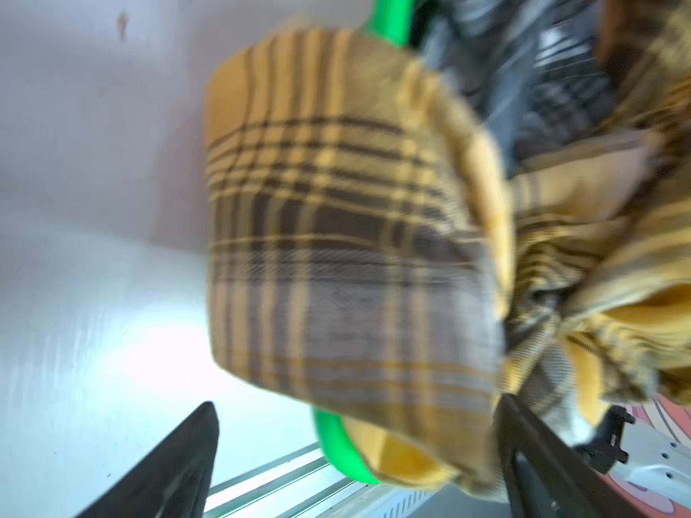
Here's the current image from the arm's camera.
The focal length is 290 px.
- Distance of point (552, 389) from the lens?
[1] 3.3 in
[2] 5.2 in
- [2]
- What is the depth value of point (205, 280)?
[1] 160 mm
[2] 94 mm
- [1]
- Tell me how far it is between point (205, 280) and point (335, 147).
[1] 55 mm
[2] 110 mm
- [2]
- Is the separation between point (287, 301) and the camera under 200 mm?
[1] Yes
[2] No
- [1]
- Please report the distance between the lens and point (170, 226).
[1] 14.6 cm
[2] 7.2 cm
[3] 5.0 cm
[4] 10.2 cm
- [1]
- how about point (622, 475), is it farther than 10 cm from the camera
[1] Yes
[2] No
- [1]
